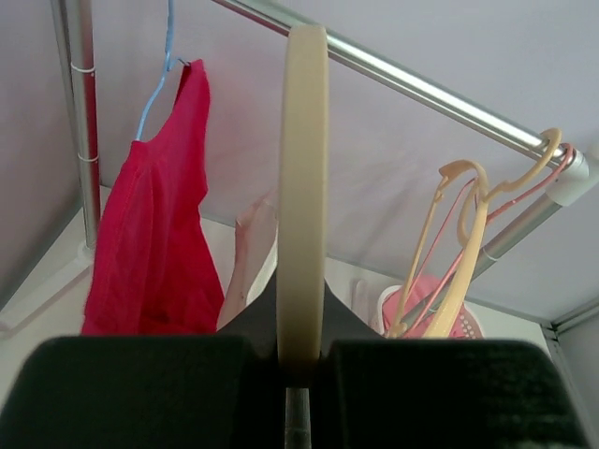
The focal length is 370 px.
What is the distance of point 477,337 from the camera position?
28.83 inches

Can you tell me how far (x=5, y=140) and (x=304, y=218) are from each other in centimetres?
56.1

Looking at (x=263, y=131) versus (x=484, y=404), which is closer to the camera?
(x=484, y=404)

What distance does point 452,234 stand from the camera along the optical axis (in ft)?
2.52

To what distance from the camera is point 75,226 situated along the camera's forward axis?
0.68 meters

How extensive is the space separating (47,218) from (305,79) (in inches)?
28.57

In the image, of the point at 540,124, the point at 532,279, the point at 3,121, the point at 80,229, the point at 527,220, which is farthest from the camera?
the point at 532,279

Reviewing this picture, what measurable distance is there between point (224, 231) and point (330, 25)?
459 millimetres

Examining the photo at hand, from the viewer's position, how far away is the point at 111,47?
1.786 feet

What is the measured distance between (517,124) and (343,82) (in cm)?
29.9

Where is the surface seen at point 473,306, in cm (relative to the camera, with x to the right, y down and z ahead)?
(42.6, 19.7, 90.8)

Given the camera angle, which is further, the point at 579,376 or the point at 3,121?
the point at 579,376

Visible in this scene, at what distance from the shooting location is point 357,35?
19.66 inches

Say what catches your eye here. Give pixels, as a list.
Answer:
- hanger (304, 168)
- red garment (150, 243)

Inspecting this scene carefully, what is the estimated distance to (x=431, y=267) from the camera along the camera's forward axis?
0.86m

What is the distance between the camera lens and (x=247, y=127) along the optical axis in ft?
2.05

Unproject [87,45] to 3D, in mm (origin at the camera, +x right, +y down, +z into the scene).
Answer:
(-214, -181, 360)

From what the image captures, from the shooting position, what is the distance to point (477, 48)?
49.7 cm
